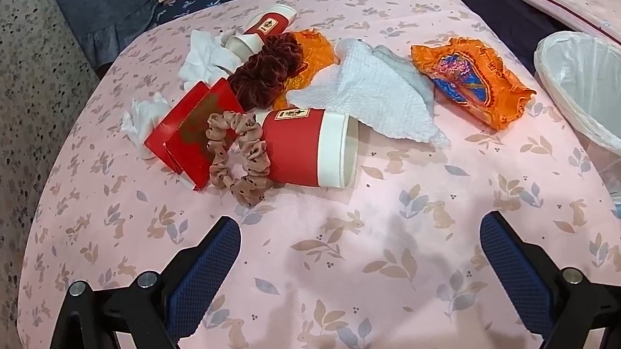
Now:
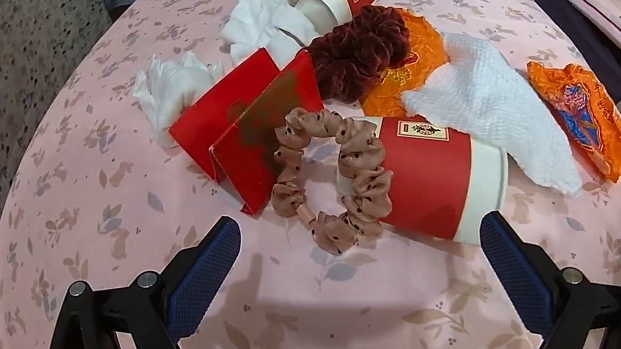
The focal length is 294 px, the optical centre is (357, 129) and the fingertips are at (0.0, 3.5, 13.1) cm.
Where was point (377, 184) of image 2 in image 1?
[255, 149]
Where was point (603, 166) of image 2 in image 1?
[483, 117]
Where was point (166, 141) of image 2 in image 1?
[145, 154]
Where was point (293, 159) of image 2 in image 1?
[217, 148]
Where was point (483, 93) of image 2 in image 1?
[348, 80]
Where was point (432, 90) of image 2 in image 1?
[311, 86]
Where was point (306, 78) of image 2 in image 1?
[226, 95]
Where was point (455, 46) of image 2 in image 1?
[341, 49]
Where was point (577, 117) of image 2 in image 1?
[458, 81]
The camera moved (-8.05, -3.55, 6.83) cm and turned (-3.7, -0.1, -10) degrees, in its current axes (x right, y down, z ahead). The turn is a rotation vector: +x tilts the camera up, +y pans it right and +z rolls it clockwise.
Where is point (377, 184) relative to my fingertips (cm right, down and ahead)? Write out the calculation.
Same point in image 1: (255, 149)
Lens distortion: small
Without the rotation = (255, 149) rotated by (3.7, 0.1, 10) degrees = (255, 112)
Shift in x = 255 - 377 = -122 px
Pixels from centre = 255 - 357 = -102 px
Depth = (focal length · move right - pixels from centre · move ahead) / shift = (294 · (-8.05) - (-102) · 6.83) / (-122) = (-2366.7 - (-696.66)) / (-122) = -1670.04 / (-122) = 13.7 cm
Right of the camera = (x - centre x) · depth / focal length = (377 - 357) · 13.7 / 294 = 0.9 cm
Down from the camera = (y - centre y) · depth / focal length = (184 - 129) · 13.7 / 294 = 2.6 cm
From the fingertips = (right, down, depth) - fingertips = (0.9, 2.6, 13.7) - (0.0, 3.5, 13.1) = (0.9, -0.9, 0.6) cm
Is that point where the fingertips would close? maybe
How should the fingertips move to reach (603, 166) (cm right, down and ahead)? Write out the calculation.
Same point in image 1: (483, 117)
Lens distortion: too large to triangulate
Depth ≈ 16.8 cm
Right of the camera ≈ 19.0 cm
Down from the camera ≈ 2.9 cm
From the fingertips = (right, down, depth) - fingertips = (19.0, 2.9, 16.8) - (0.0, 3.5, 13.1) = (19.0, -0.6, 3.7) cm
Is that point where the fingertips would close? no
